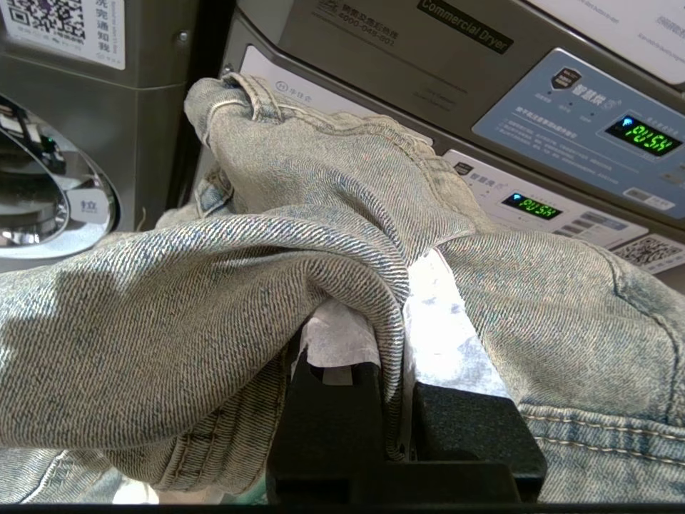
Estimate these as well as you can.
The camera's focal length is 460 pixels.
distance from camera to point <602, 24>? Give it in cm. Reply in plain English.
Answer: From the lens, point <602, 24> is about 32.7 cm away.
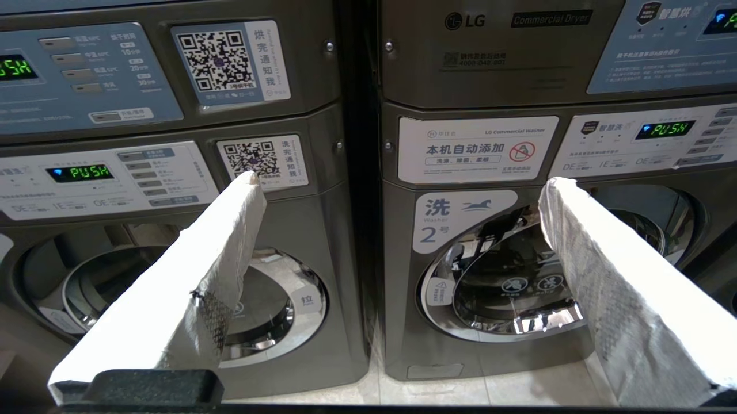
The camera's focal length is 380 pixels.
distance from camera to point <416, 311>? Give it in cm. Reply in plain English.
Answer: From the lens, point <416, 311> is about 83.8 cm away.
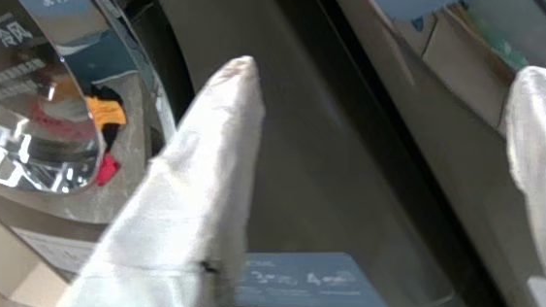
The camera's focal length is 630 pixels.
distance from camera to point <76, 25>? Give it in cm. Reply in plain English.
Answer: From the lens, point <76, 25> is about 43.8 cm away.
